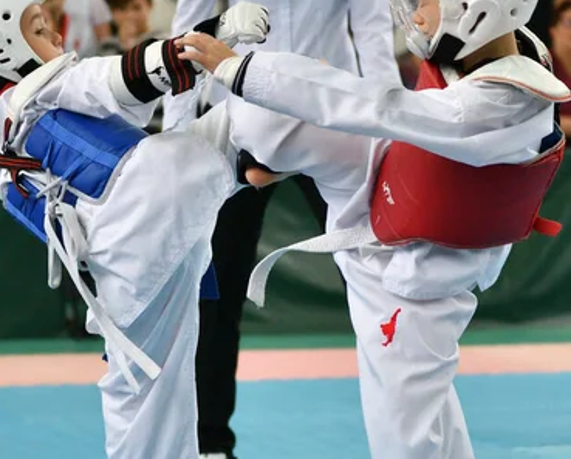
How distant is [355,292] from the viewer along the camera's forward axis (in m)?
6.18

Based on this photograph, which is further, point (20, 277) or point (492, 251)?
point (20, 277)

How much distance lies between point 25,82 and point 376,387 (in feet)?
3.45

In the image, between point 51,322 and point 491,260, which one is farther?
point 51,322

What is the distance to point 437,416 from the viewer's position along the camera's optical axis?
5921 millimetres

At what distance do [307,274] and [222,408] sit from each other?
6.49 meters

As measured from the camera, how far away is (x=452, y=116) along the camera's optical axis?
18.0ft

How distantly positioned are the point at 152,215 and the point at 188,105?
1402mm

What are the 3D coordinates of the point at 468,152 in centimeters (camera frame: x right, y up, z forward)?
(37, 16, 550)

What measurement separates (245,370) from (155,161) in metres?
7.53

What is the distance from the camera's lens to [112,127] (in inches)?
243

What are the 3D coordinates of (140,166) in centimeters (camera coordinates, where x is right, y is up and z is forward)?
(-32, 14, 600)

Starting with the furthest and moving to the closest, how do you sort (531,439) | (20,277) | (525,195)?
(20,277) → (531,439) → (525,195)

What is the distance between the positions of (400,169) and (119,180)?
0.65 m

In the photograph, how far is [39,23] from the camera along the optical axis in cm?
636

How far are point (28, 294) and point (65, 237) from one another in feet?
29.2

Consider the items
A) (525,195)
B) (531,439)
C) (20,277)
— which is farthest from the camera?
(20,277)

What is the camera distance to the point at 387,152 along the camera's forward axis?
5.98 meters

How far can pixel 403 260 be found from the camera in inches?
233

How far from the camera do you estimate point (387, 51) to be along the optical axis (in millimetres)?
9289

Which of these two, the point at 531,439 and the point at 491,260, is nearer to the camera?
the point at 491,260

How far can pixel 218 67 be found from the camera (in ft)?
18.0

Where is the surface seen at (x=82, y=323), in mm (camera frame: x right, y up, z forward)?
(-1132, -527, 15032)
